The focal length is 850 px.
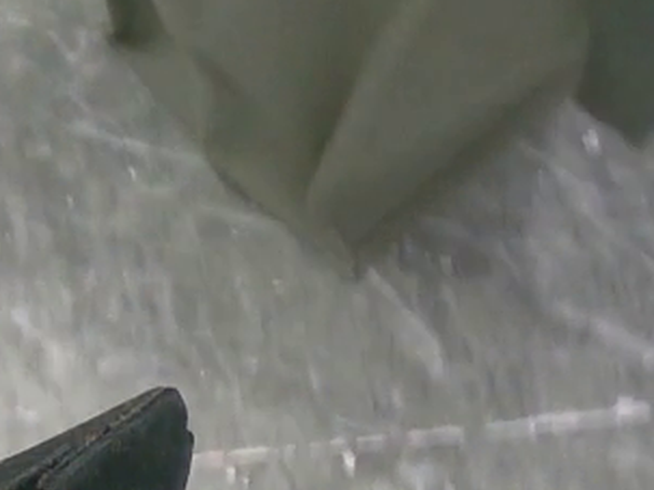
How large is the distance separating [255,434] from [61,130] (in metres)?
0.21

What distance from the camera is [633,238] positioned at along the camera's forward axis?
0.51 m

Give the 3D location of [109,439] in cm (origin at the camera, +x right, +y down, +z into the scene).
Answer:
(-2.9, 2.6, 11.9)

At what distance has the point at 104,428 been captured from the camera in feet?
0.41

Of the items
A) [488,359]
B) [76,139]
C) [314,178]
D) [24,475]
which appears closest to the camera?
[24,475]

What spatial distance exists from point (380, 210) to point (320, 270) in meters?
0.05

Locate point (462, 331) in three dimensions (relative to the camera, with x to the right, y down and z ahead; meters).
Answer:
(0.078, 0.049, 0.479)

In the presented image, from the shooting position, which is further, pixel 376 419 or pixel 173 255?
pixel 173 255

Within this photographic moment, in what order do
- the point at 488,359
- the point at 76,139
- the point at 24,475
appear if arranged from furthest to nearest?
the point at 76,139
the point at 488,359
the point at 24,475

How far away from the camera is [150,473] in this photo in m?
0.13

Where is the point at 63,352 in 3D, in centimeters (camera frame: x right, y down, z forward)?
(-13.3, 5.6, 46.0)

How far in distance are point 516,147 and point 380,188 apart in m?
0.14

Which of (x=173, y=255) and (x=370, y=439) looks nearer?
(x=370, y=439)

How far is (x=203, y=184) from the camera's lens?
1.661 feet

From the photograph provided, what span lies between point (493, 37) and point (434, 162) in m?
0.13

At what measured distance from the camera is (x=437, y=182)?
0.49 m

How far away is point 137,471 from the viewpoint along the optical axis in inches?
5.03

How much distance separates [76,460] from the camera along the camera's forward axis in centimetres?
11.0

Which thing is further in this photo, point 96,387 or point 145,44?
point 145,44

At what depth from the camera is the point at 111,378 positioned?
1.494 ft

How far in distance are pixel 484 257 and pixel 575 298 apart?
0.06 m

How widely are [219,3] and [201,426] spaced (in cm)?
20.8

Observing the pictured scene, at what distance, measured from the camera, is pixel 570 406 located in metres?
0.47
